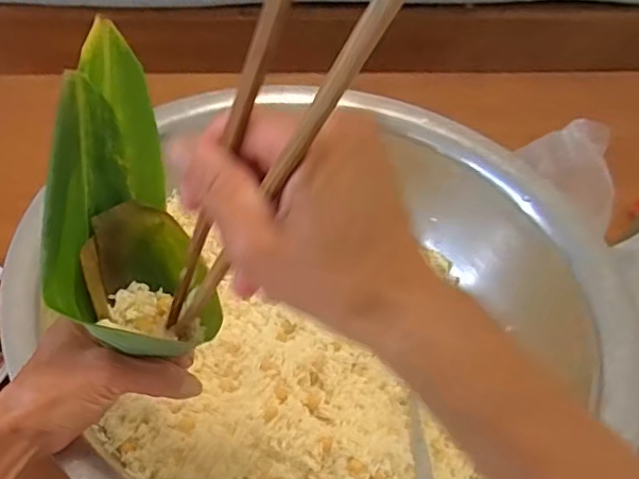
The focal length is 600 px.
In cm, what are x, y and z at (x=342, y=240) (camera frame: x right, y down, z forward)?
(0.6, 0.1, 21.1)

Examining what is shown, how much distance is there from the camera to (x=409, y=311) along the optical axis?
212mm

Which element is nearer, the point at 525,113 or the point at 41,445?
the point at 41,445

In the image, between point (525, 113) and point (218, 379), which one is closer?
point (218, 379)

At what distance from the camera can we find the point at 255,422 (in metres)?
0.385

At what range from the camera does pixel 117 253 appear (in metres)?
0.302

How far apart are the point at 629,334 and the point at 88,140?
1.221 feet

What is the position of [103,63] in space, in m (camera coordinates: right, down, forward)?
(-0.104, -0.083, 0.290)

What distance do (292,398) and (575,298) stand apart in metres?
0.220

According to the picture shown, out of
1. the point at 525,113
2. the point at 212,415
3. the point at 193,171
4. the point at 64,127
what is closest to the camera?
the point at 193,171

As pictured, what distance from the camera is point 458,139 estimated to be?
1.813 feet

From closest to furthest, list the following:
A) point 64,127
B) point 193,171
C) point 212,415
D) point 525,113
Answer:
point 193,171 → point 64,127 → point 212,415 → point 525,113

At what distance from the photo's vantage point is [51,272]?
258 mm

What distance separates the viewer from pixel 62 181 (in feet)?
0.881

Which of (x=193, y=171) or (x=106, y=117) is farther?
(x=106, y=117)

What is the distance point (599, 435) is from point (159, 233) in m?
0.212

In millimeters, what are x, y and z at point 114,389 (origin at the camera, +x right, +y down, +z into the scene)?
(-105, 76, 287)

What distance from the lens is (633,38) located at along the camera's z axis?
1.393m

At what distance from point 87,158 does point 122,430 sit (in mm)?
198

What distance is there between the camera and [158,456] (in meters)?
0.372

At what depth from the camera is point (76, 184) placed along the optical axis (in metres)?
0.278

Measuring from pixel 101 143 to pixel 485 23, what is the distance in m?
1.155

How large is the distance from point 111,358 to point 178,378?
39 millimetres
